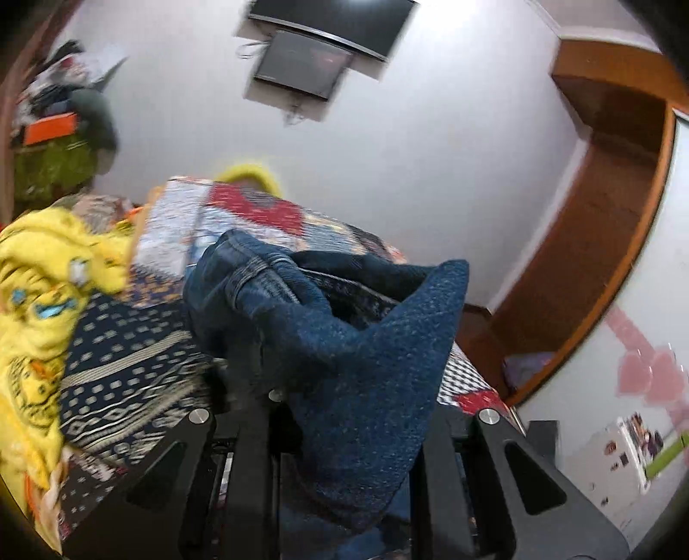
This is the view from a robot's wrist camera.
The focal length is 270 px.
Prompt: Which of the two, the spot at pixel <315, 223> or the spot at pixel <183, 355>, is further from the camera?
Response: spot at pixel <315, 223>

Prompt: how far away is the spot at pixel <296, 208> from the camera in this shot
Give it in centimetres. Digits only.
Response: 67.4

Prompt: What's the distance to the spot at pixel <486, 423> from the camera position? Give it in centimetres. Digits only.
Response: 6.1

